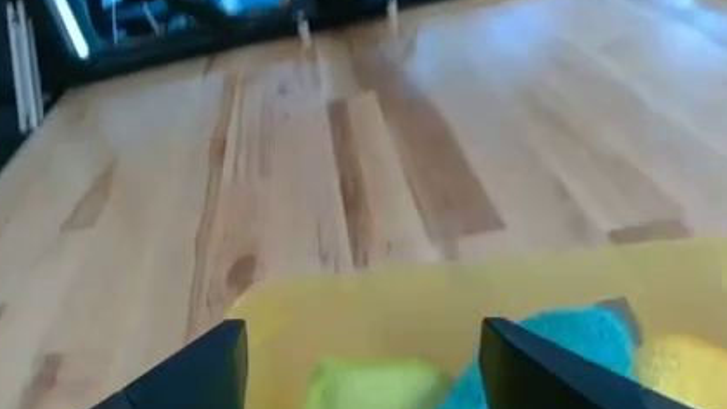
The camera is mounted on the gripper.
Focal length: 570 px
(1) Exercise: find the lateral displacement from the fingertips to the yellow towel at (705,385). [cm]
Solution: 12.3 cm to the right.
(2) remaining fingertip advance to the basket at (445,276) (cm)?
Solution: 11.7 cm.
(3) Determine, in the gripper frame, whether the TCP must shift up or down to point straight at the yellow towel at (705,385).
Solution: Down.
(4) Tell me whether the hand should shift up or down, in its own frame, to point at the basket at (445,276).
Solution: Down.
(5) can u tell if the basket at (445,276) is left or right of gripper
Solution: Right.
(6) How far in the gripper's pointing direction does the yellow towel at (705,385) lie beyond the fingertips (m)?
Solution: 0.064 m.
